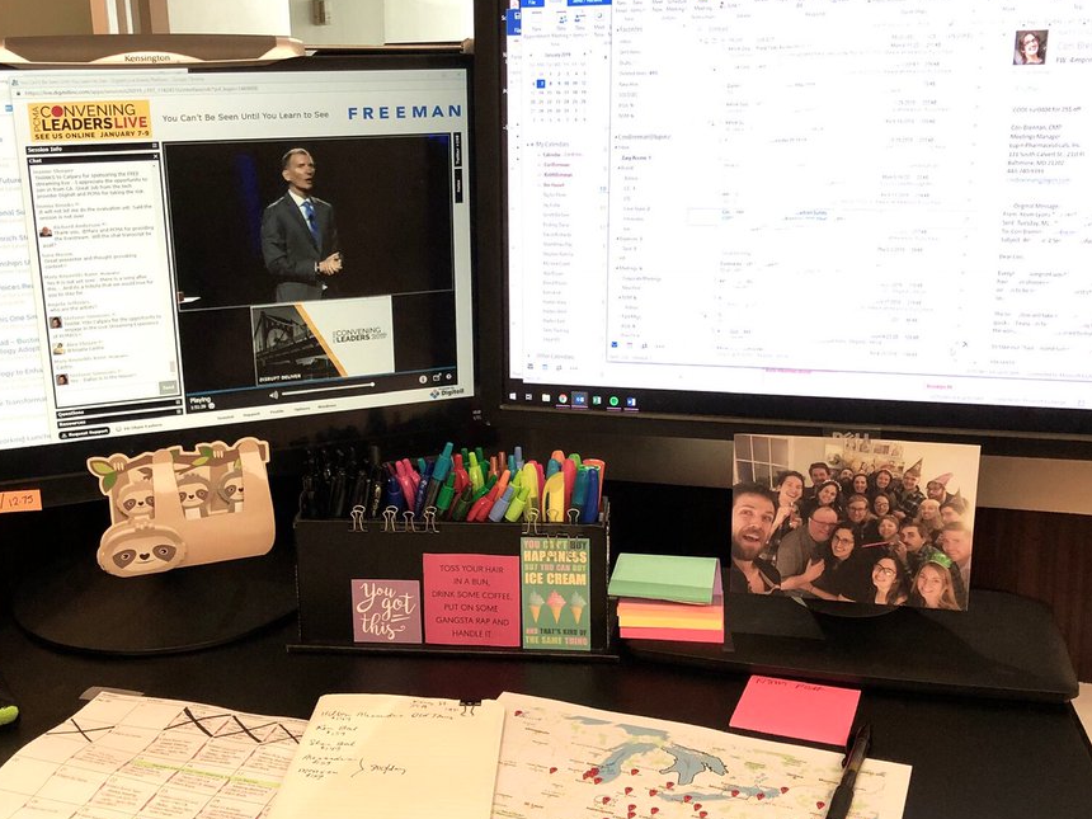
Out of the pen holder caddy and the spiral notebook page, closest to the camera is the spiral notebook page.
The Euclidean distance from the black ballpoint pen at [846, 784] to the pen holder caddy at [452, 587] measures 11.5 inches.
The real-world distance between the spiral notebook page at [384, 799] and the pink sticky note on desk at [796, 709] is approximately 10.6 inches.
